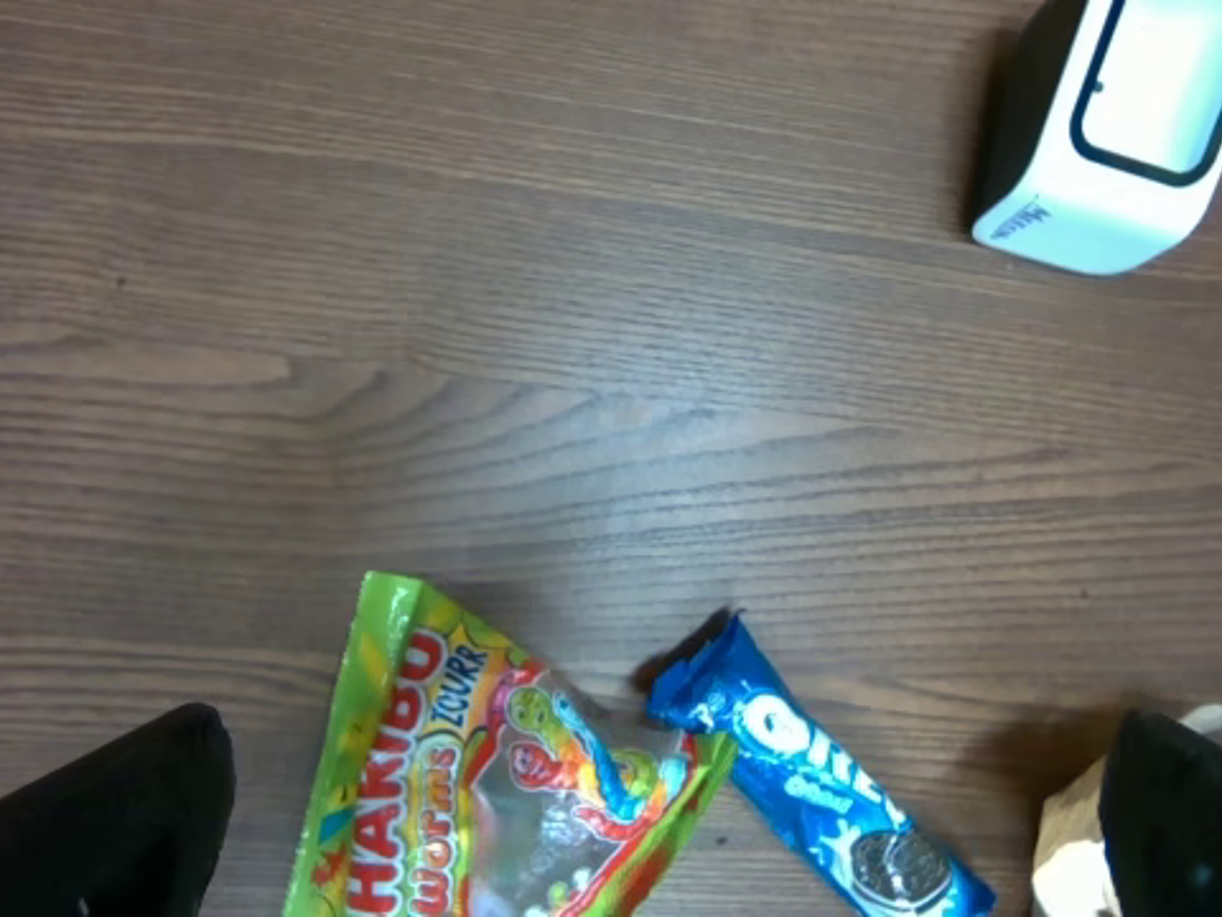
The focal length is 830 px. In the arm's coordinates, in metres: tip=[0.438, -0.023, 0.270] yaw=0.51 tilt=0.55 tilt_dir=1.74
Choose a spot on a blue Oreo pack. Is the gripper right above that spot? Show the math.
Blue Oreo pack: pixel (887, 864)
Going straight down, the gripper lands at: (523, 575)
Error right in the image ≈ 0.156 m
Error up in the image ≈ -0.121 m
Image right, in the arm's axes = (cos(yaw), sin(yaw)) = (cos(0.51), sin(0.51)) = (0.873, 0.488)
Image up, in the arm's axes = (-sin(yaw), cos(yaw)) = (-0.488, 0.873)
Move = error right * image right + error up * image up = 0.156 * (0.873, 0.488) + (-0.121) * (-0.488, 0.873) = (0.195, -0.030) m
New position = tip + move = (0.438, -0.023) + (0.195, -0.030) = (0.633, -0.053) m
Length of the move = sqrt(0.195^2 + (-0.030)^2) = 0.197 m
Lined up (within 0.02 m)? 0.197 >= 0.02, so no
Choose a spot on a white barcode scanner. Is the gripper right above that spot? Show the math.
White barcode scanner: pixel (1136, 72)
Going straight down, the gripper lands at: (523, 575)
Error right in the image ≈ 0.245 m
Error up in the image ≈ 0.216 m
Image right, in the arm's axes = (cos(yaw), sin(yaw)) = (cos(0.51), sin(0.51)) = (0.873, 0.488)
Image up, in the arm's axes = (-sin(yaw), cos(yaw)) = (-0.488, 0.873)
Move = error right * image right + error up * image up = 0.245 * (0.873, 0.488) + 0.216 * (-0.488, 0.873) = (0.108, 0.308) m
New position = tip + move = (0.438, -0.023) + (0.108, 0.308) = (0.546, 0.285) m
Length of the move = sqrt(0.108^2 + 0.308^2) = 0.326 m
Lined up (within 0.02 m)? 0.326 >= 0.02, so no
